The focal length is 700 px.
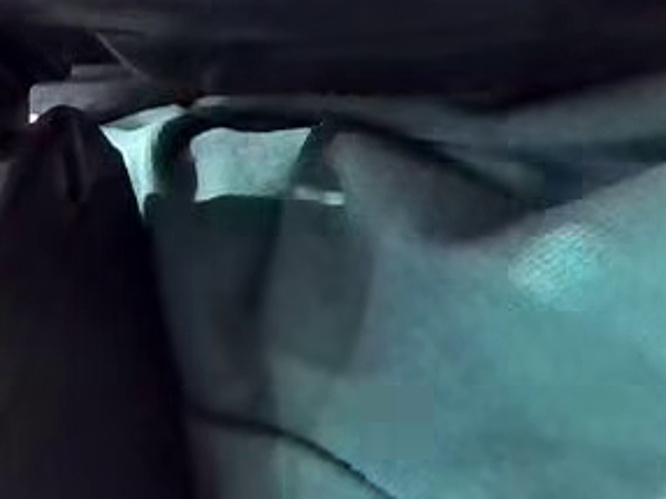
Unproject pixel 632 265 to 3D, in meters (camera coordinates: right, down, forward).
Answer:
(0.028, 0.001, 0.073)

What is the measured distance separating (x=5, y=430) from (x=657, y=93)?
7.2 centimetres

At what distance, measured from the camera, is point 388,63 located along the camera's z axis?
6.6 cm

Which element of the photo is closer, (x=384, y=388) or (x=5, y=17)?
(x=5, y=17)

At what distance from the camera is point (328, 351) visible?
80 mm

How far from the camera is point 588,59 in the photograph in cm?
7.1

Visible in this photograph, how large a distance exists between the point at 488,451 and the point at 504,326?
13 mm

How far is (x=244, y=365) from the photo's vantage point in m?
0.08

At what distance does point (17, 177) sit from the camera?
0.06 meters

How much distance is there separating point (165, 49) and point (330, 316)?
0.04 meters

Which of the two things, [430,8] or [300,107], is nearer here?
[430,8]

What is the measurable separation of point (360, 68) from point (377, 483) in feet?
0.14

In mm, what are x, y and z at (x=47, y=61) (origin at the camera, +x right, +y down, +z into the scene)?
(-30, -20, 69)

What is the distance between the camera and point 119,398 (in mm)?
71

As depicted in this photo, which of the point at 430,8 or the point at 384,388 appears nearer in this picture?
the point at 430,8

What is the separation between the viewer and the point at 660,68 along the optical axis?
7.7 centimetres

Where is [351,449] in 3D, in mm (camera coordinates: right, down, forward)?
(2, 22, 79)

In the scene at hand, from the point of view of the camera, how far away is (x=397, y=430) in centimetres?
7.8

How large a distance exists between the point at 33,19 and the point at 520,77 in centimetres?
4.8

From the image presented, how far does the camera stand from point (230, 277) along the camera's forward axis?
0.09 metres
